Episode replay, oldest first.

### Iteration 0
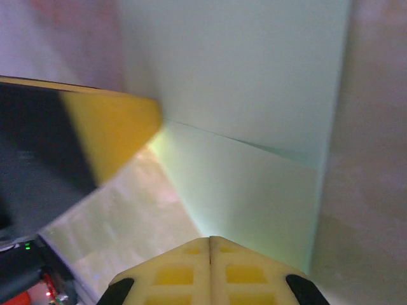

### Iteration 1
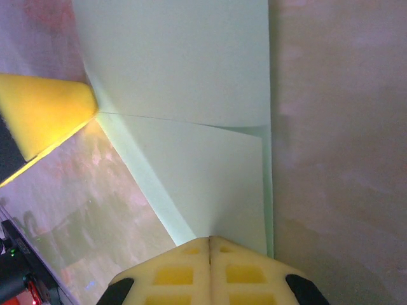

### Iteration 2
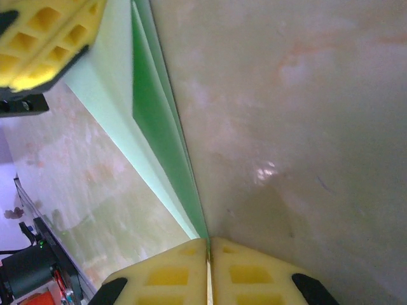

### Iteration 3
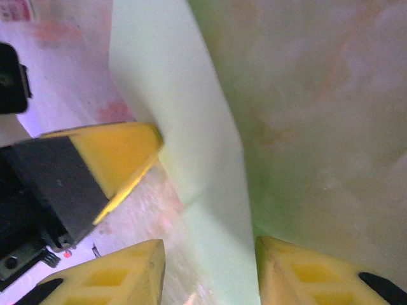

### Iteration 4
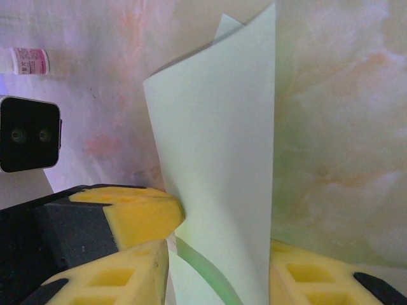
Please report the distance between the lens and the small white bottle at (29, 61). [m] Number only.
0.270
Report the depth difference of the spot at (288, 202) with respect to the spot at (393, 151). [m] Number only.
0.028
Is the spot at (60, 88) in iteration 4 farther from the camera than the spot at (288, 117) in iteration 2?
Yes
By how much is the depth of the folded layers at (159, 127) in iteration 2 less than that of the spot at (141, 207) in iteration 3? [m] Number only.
0.128
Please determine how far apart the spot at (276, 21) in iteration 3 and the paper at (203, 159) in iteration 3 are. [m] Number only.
0.070
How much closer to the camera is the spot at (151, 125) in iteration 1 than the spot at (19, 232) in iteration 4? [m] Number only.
0.025
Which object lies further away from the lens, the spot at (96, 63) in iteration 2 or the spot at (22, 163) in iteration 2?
spot at (22, 163) in iteration 2
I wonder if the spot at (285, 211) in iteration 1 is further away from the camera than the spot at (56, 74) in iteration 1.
No
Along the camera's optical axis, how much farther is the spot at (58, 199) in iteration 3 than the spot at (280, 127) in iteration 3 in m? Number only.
0.032
